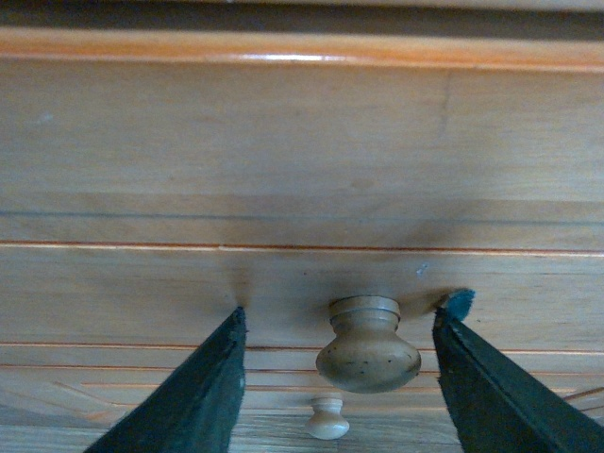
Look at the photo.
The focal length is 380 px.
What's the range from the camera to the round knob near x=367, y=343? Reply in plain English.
It's 84 millimetres away.
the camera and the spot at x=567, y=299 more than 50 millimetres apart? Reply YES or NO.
YES
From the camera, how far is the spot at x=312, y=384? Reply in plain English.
Maybe 182 millimetres.
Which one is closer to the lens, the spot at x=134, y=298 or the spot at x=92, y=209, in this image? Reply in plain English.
The spot at x=92, y=209 is the nearer one.
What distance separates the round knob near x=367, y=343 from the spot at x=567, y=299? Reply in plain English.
Close to 53 millimetres.
